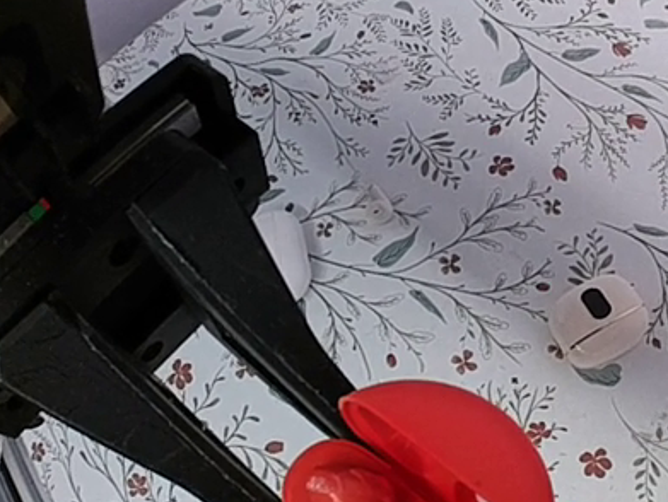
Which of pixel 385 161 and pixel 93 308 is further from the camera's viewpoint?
pixel 385 161

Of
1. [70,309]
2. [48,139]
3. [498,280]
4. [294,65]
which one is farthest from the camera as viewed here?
[294,65]

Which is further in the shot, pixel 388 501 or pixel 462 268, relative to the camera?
pixel 462 268

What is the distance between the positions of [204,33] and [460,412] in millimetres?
515

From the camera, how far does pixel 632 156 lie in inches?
13.76

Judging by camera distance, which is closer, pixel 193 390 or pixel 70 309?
pixel 70 309

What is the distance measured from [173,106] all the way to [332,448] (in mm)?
84

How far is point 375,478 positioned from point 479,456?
0.02m

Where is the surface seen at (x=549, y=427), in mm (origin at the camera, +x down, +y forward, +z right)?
(94, 288, 115)

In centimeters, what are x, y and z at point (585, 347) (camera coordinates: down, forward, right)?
(5.0, 28.4, 13.2)

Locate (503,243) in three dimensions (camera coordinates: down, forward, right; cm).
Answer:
(-0.5, 34.6, 10.3)

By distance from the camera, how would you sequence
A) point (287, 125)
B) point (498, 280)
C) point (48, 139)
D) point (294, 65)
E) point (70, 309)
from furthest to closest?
1. point (294, 65)
2. point (287, 125)
3. point (498, 280)
4. point (70, 309)
5. point (48, 139)

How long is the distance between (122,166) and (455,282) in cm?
25.7

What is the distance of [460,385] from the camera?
312 millimetres

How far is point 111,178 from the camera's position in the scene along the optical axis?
4.56 inches

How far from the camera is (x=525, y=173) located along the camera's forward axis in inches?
14.36

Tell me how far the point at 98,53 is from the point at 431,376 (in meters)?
0.54

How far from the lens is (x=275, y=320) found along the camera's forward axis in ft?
0.37

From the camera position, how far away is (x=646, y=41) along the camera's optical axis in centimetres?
39.3

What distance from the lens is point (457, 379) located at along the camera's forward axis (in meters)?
0.31

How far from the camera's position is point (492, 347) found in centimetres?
31.8

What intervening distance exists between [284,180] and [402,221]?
3.73 inches

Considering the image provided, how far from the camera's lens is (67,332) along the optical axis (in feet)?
0.34
